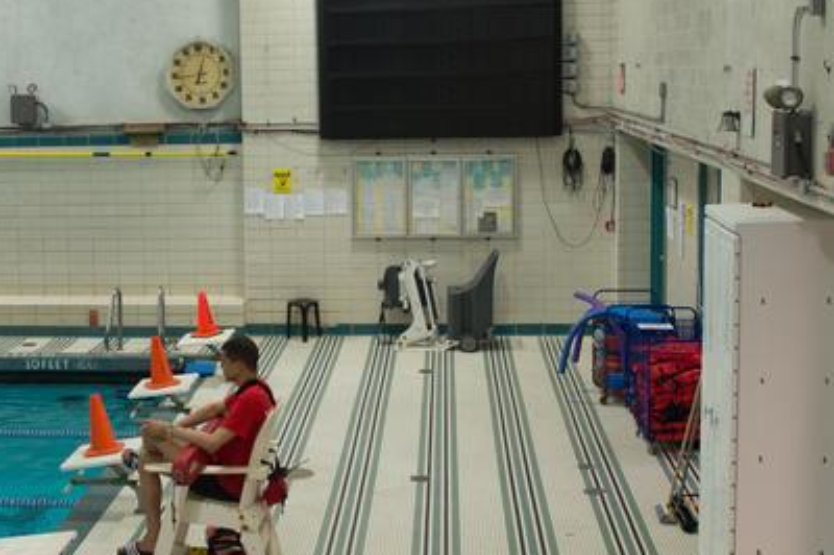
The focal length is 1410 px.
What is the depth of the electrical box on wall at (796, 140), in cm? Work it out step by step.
Edge pixels: (802, 108), (800, 180)
Physical size ≈ 28.8 cm
Size in pixels = √((802 - 800)² + (180 - 108)²) = 72 px
Distance = focal length × physical size / size in pixels = 1410 × 28.8 / 72 = 564.0 cm
